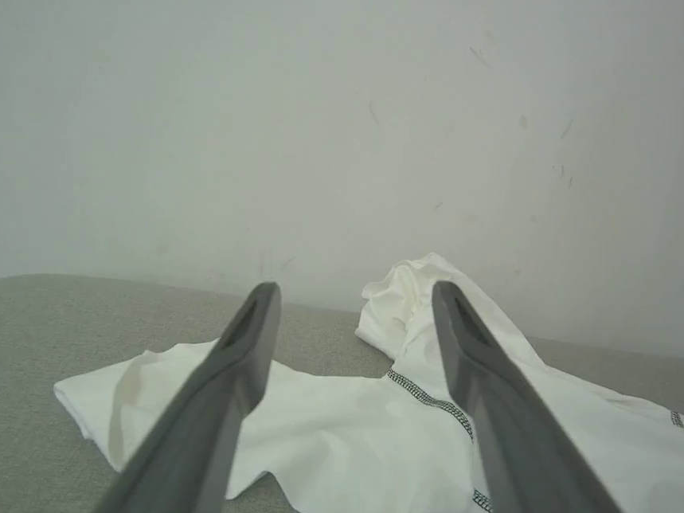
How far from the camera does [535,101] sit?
1.589 feet

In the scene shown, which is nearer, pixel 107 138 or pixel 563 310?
pixel 107 138

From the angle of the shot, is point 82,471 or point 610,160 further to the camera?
point 610,160

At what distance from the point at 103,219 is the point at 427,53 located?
0.482 metres

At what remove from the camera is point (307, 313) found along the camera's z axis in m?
0.441

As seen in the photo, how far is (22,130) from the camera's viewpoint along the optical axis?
50.5 centimetres

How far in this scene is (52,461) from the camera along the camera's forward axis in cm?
23.8

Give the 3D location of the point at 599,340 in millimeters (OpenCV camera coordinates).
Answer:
(437, 143, 637)

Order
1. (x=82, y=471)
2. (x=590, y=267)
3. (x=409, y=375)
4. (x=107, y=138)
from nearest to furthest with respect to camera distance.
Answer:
(x=82, y=471), (x=409, y=375), (x=107, y=138), (x=590, y=267)

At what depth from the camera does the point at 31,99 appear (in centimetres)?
49.0

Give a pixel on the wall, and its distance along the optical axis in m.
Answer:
(340, 119), 0.498 m

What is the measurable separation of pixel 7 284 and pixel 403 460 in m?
0.437

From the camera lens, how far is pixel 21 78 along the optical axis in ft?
1.575

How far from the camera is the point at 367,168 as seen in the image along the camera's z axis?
1.719 feet

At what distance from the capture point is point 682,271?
58.2 cm

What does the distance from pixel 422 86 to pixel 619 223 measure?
0.360 metres

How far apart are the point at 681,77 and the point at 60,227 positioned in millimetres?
865

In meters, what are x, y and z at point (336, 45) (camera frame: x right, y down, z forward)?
(-0.007, -0.255, 0.464)
